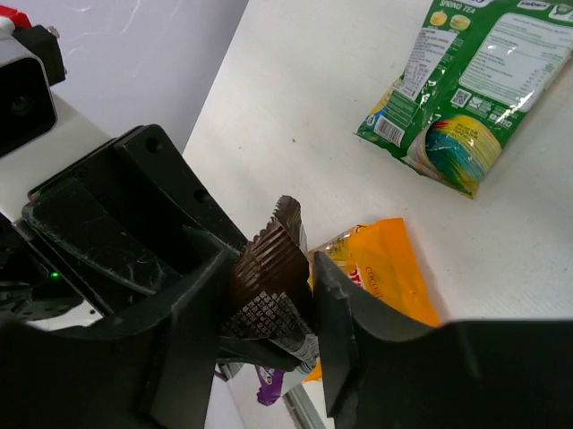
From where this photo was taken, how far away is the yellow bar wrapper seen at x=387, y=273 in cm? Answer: 30.2 cm
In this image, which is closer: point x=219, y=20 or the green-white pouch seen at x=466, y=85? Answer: the green-white pouch seen at x=466, y=85
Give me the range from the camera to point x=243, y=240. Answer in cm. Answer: 16.6 cm
